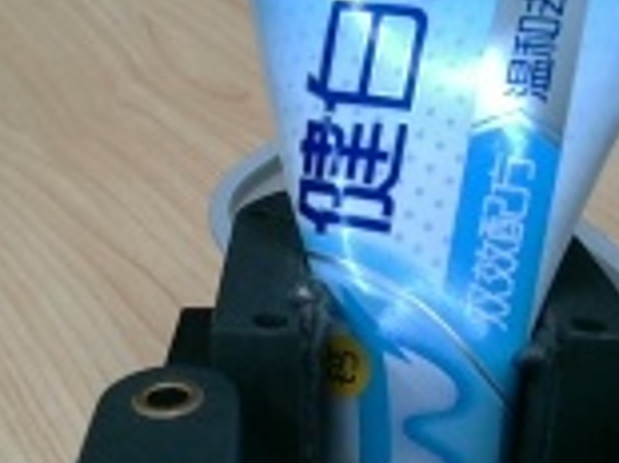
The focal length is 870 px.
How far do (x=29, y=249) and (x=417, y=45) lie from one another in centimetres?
33.5

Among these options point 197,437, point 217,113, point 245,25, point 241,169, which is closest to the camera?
point 197,437

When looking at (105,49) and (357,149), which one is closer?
(357,149)

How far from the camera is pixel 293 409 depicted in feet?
0.263

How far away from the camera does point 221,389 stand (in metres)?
0.076

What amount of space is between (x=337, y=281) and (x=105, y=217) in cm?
32.0

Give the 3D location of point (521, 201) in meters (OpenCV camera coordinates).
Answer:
(0.020, -0.003, 0.082)

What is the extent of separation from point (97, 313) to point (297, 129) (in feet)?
0.954

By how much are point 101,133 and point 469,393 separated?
0.369 metres

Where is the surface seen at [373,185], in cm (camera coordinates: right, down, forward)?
(0.6, -0.4, 8.4)

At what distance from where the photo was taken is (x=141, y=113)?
434mm

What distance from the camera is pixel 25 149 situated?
42.9 centimetres

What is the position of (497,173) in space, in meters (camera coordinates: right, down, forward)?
(0.018, -0.005, 0.082)

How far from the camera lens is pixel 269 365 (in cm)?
7.9

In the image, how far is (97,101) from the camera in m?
0.444

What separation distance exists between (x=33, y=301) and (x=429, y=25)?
1.044 feet

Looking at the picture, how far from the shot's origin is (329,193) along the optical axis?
0.085 m

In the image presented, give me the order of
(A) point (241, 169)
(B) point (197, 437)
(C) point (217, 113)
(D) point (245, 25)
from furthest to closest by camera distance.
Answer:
(D) point (245, 25), (C) point (217, 113), (A) point (241, 169), (B) point (197, 437)

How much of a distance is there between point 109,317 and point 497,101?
11.74 inches

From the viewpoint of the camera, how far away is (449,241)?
0.083 meters

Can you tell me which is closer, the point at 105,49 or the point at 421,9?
the point at 421,9

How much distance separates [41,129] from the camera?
1.429 ft

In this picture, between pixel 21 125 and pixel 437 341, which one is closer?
pixel 437 341
